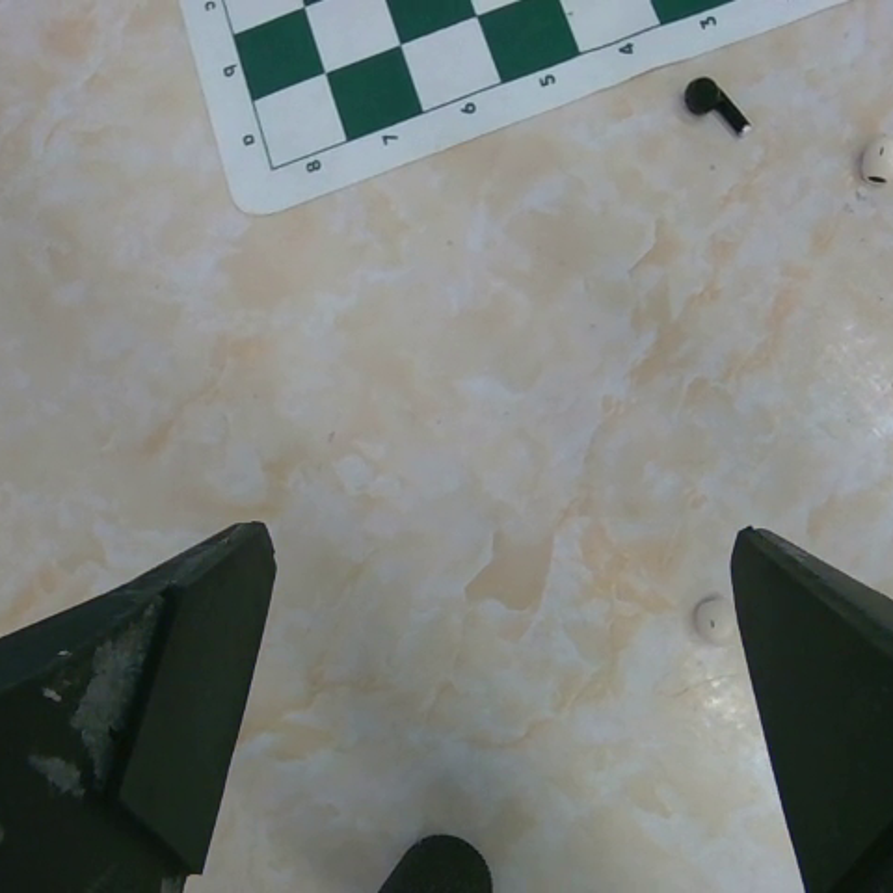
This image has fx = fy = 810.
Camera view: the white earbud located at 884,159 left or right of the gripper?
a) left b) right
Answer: b)
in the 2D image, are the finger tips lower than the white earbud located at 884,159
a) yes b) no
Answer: a)
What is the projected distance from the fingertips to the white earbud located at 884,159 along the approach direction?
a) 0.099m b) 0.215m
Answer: b)
